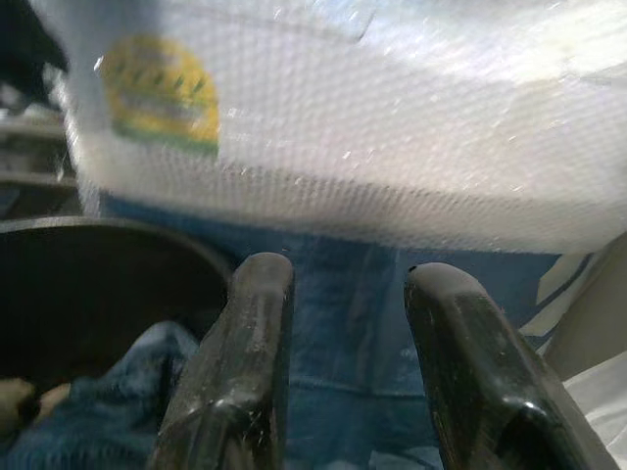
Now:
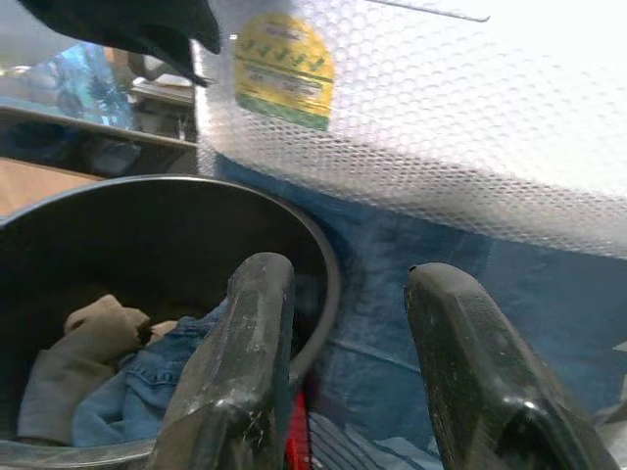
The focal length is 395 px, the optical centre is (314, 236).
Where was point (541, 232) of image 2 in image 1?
[438, 236]
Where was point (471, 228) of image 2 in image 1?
[375, 241]
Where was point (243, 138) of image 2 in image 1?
[127, 170]
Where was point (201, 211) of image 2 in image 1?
[87, 255]
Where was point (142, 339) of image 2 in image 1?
[26, 416]
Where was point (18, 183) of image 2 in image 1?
out of view
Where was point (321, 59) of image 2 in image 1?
[201, 81]
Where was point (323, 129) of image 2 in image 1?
[214, 154]
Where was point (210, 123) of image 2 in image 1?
[87, 157]
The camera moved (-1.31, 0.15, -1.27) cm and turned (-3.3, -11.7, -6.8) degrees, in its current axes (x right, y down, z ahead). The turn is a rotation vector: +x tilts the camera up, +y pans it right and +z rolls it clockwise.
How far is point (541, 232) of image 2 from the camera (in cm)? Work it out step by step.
Match in image 1: (438, 236)
Lens distortion: small
With the camera's turn undone = (438, 236) rotated by (3.3, 11.7, 6.8) degrees = (534, 233)
Disparity in x = 534 - 541 = -7 px, too small to triangulate
Depth by eye ~ 33.6 cm
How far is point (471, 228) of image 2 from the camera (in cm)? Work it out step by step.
Match in image 1: (375, 241)
Lens distortion: small
With the camera's turn undone = (375, 241) rotated by (3.3, 11.7, 6.8) degrees = (462, 230)
Disparity in x = 462 - 471 = -9 px, too small to triangulate
Depth by eye ~ 34.9 cm
